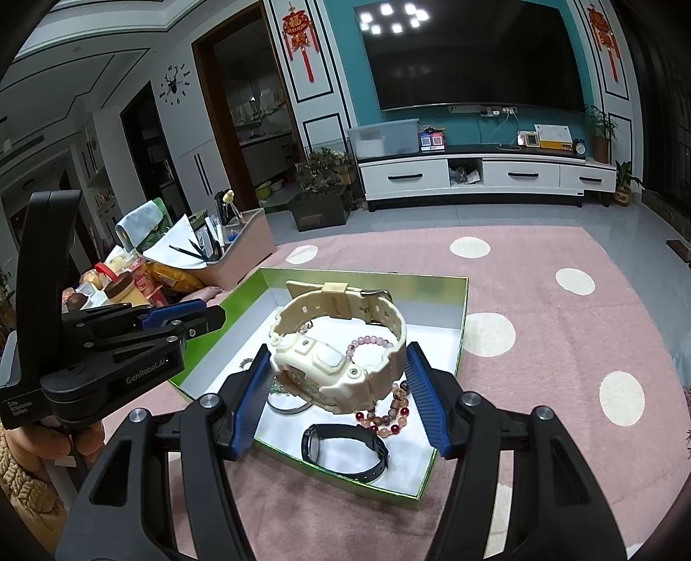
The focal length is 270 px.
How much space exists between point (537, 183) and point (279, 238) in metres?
1.91

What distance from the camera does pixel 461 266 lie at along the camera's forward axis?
38.5 centimetres

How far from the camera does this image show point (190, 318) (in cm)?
16.2

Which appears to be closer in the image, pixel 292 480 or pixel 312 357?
pixel 312 357

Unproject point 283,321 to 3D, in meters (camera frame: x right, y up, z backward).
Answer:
(-0.029, -0.021, -0.131)

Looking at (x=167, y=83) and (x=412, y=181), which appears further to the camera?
(x=167, y=83)

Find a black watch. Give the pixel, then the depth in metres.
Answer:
(346, 449), 0.199 metres

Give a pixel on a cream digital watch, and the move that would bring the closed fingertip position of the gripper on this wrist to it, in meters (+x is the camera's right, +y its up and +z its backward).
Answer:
(337, 371), offset (-0.003, 0.004, 0.038)

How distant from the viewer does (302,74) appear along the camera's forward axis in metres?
1.63

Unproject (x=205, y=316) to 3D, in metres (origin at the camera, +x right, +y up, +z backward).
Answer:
(-0.098, -0.027, -0.173)

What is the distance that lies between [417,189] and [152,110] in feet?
12.09

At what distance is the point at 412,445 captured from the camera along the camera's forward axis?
0.19 m

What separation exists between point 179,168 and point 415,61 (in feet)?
8.86

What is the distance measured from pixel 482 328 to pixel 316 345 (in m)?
0.25

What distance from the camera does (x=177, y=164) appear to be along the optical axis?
2.48 m

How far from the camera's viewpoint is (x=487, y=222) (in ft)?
4.66

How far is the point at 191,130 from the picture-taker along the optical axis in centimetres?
217.3

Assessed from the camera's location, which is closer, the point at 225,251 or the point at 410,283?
the point at 410,283

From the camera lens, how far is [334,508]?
15.4 centimetres
